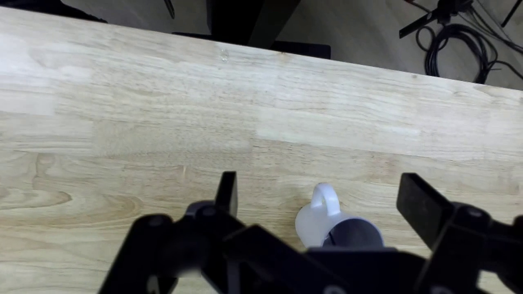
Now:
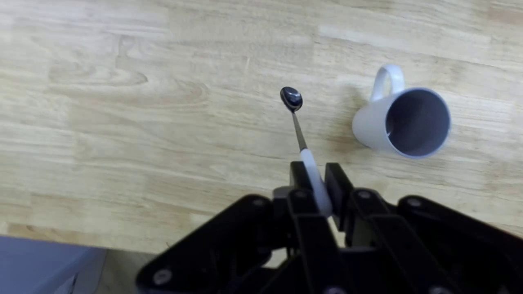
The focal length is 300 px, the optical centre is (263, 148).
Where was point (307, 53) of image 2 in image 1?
[246, 157]
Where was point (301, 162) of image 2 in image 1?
moved
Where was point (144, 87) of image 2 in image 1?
[67, 207]
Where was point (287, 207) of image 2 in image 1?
on the gripper
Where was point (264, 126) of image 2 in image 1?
hidden
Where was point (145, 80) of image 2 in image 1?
[69, 198]
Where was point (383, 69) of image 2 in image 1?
[318, 189]
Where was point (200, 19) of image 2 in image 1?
[130, 130]
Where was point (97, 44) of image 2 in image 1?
[9, 164]
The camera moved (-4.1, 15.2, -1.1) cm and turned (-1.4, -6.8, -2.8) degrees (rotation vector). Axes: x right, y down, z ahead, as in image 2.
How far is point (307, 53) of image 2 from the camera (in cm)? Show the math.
Match in image 1: (246, 157)
Lens distortion: small
With the camera's turn undone = (246, 157) rotated by (1.4, 6.8, 2.8) degrees = (281, 150)
Parallax in y = 150 - 53 = 97 px
Pixels from centre = 150 - 148 = 2 px
Depth = (focal length · move down - pixels from centre · move ahead) / parallax = (300 · 15.2 - 2 · (-1.1)) / 97 = (4560 - (-2.2)) / 97 = 4562.2 / 97 = 47.0 cm
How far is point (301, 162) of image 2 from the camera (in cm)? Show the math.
Match in image 1: it moved, so can't triangulate
Depth ≈ 16.4 cm
